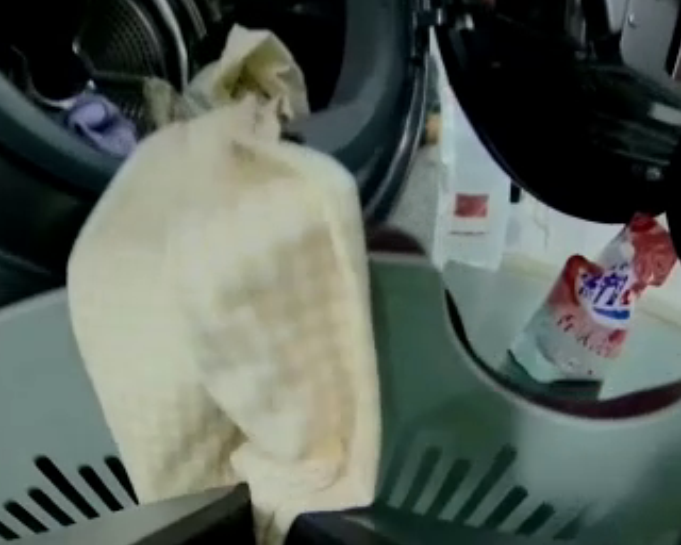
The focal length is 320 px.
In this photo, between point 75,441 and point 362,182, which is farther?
point 362,182

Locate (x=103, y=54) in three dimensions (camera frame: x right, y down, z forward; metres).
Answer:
(-0.366, -0.395, 0.406)

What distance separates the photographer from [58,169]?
91mm

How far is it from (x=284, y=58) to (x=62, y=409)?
0.29 metres

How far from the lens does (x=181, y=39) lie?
501mm

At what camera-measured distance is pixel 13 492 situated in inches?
2.65

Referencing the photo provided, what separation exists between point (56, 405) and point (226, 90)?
10.20 inches

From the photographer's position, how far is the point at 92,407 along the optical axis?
88 mm

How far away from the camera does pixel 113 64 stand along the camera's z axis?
0.43 metres

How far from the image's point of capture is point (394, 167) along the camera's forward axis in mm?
325

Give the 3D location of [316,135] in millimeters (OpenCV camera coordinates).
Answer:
(-16, -113, 262)

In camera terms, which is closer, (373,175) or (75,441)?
(75,441)

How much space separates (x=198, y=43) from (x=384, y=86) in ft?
1.41

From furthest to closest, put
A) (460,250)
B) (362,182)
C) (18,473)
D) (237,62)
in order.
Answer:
(460,250), (362,182), (237,62), (18,473)

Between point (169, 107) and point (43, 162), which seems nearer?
point (43, 162)

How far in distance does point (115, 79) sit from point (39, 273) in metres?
0.56

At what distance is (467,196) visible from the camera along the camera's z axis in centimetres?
75.9

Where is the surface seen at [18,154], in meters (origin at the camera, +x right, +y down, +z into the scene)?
(-0.111, -0.049, 0.077)

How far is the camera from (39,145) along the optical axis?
83mm

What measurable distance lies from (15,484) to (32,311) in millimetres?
82

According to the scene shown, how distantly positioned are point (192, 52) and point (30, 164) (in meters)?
0.60

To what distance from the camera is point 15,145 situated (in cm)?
7.6

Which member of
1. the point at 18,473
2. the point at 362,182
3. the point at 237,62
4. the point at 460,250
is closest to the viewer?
the point at 18,473
